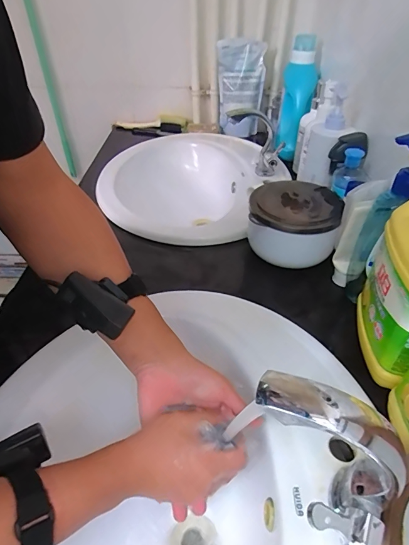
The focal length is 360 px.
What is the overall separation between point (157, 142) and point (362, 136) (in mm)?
593

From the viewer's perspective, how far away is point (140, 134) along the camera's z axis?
3.883 feet

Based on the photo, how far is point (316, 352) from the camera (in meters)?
0.470

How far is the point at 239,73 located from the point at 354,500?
1.070 m

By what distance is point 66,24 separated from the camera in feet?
3.577

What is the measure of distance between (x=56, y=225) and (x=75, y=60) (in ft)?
3.368

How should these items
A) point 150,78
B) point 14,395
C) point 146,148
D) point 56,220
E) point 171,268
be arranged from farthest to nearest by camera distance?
point 150,78
point 146,148
point 171,268
point 14,395
point 56,220

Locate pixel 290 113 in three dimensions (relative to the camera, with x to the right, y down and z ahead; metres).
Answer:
(0.226, -0.417, 0.956)

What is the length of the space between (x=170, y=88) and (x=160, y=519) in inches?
44.25

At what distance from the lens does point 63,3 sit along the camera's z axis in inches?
42.13

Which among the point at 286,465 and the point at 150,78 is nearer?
the point at 286,465

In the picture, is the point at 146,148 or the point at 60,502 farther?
the point at 146,148

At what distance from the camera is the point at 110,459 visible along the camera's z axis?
32.7cm

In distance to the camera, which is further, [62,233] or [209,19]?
[209,19]

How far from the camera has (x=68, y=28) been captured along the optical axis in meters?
1.096

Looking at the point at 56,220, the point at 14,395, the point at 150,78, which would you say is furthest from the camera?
the point at 150,78

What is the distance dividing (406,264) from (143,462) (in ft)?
1.063

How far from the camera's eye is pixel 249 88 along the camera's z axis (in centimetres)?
109.2

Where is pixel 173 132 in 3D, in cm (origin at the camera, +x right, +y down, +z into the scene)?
(-9.8, -44.1, 114.7)

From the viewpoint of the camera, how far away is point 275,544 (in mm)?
428

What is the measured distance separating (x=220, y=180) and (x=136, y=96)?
45.5cm

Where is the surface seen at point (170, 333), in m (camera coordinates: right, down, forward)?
(-0.038, 0.069, 0.411)

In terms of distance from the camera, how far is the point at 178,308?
0.529 m
